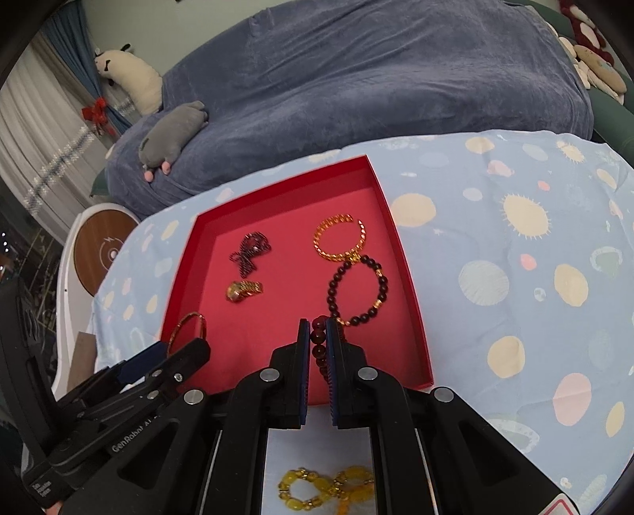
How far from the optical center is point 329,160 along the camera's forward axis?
0.364 m

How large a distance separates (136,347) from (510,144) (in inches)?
25.84

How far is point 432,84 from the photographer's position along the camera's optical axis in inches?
21.91

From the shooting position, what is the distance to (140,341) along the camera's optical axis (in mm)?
290

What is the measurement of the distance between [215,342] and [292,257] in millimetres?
128

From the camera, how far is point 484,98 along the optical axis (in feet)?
1.652

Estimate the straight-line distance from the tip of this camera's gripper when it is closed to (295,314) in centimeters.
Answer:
10.4

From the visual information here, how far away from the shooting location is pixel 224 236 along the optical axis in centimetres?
34.0

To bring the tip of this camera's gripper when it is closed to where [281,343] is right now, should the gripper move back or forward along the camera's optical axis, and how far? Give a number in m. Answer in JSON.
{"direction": "forward", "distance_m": 0.088}

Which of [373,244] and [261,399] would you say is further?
[373,244]

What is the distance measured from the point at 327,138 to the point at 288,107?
21.5cm

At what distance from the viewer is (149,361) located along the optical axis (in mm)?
160

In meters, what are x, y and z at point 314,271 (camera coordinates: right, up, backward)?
(-0.004, -0.005, -0.251)

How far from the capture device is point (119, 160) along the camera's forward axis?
2.764 ft

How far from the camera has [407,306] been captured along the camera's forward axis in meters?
0.191

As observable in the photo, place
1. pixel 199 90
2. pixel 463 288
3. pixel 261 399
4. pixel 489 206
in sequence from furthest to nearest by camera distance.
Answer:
pixel 199 90 > pixel 489 206 > pixel 463 288 > pixel 261 399

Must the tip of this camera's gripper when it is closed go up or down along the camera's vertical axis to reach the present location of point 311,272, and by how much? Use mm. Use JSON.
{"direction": "up", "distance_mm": 30}

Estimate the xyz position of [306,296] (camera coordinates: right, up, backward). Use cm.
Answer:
(-1.1, -2.9, -23.7)

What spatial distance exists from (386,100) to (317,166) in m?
0.473

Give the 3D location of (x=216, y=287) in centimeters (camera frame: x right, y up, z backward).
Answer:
(-12.7, -2.6, -28.8)

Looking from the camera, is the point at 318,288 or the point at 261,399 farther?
the point at 318,288

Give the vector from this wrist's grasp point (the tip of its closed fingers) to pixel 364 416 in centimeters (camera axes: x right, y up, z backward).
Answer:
(1.2, -0.8, 6.8)

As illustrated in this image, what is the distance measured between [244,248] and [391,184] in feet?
0.653

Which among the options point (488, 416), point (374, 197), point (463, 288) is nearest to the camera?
point (488, 416)

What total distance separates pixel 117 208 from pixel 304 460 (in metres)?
1.307

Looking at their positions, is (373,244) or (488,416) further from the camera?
(373,244)

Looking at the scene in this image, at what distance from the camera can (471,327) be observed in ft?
0.544
